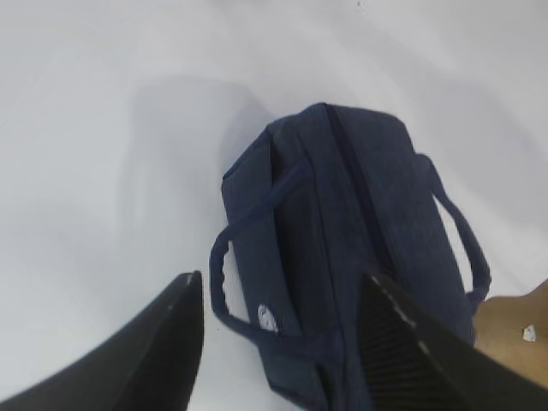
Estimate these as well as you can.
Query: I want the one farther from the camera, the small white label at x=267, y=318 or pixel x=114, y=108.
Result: Pixel x=114, y=108.
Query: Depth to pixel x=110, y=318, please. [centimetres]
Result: About 39.3 centimetres.
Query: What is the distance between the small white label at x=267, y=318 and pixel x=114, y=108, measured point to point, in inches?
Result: About 10.5 inches.
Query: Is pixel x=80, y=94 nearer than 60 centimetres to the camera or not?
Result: Yes.
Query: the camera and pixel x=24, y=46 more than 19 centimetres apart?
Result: Yes.
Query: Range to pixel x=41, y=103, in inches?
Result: About 16.8 inches.
